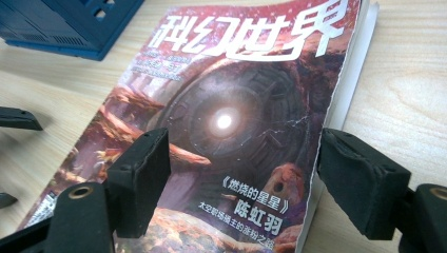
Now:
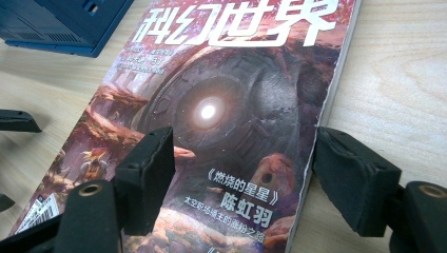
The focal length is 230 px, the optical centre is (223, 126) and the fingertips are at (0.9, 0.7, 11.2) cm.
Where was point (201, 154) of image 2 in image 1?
[217, 162]
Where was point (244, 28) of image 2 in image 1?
[261, 43]
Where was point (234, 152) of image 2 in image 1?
[249, 161]
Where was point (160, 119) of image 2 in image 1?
[176, 125]
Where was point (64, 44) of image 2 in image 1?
[69, 47]
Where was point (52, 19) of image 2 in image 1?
[61, 23]
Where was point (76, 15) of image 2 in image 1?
[85, 20]
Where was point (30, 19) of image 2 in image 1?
[38, 22]
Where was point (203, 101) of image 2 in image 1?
[220, 111]
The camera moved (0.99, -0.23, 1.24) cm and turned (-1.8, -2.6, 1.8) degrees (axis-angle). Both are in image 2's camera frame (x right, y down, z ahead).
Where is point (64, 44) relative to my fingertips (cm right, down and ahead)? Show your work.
In image 1: (69, 47)
Lens distortion: small
With the camera's turn undone = (69, 47) rotated by (1.8, 2.6, -1.8) degrees = (80, 46)
Parallax in x = 80 - 64 = 16 px
Pixels from centre = 80 - 223 = -143 px
Depth = (focal length * move right - pixels from centre * move ahead) / parallax = (230 * 0.99 - (-143) * 1.24) / 16 = (227.7 - (-177.32)) / 16 = 405.02 / 16 = 25.3 cm
Right of the camera = (x - centre x) * depth / focal length = (64 - 223) * 25.3 / 230 = -17.5 cm
Down from the camera = (y - centre y) * depth / focal length = (44 - 126) * 25.3 / 230 = -9.0 cm
Offset = (right, down, depth) - fingertips = (-17.5, -9.0, 25.3) - (0.9, 0.7, 11.2) = (-18.4, -9.7, 14.1) cm
Would the fingertips close on that exact spot? no
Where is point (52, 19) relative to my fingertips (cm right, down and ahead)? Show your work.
In image 1: (61, 23)
Lens distortion: small
With the camera's turn undone = (61, 23) rotated by (1.8, 2.6, -1.8) degrees = (71, 22)
Parallax in x = 71 - 52 = 19 px
Pixels from centre = 71 - 223 = -152 px
Depth = (focal length * move right - pixels from centre * move ahead) / parallax = (230 * 0.99 - (-152) * 1.24) / 19 = (227.7 - (-188.48)) / 19 = 416.18 / 19 = 21.9 cm
Right of the camera: about -16.5 cm
Down from the camera: about -10.3 cm
Offset = (right, down, depth) - fingertips = (-16.5, -10.3, 21.9) - (0.9, 0.7, 11.2) = (-17.4, -11.0, 10.7) cm
Would the fingertips close on that exact spot? no
